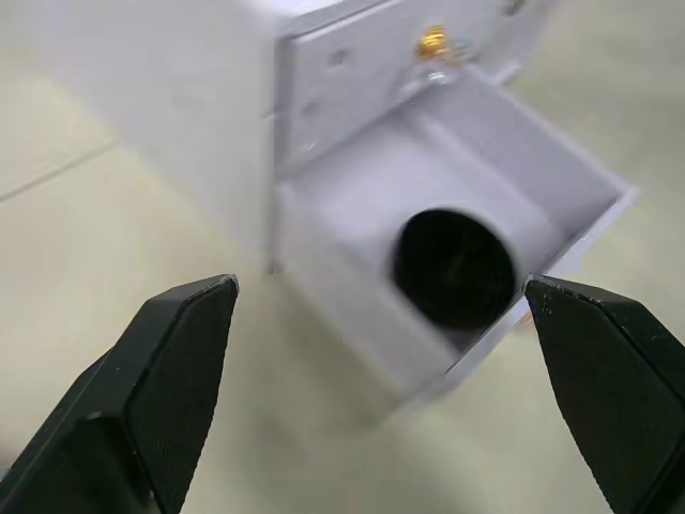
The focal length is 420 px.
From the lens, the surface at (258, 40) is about 11.3 cm away.
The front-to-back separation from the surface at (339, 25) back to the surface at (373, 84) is 3.0 cm.
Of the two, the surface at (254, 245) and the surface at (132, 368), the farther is the surface at (254, 245).
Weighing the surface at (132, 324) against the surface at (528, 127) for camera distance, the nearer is the surface at (132, 324).
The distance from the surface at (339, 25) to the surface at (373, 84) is 3.2 cm.
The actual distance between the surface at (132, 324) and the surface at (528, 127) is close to 21.2 cm.
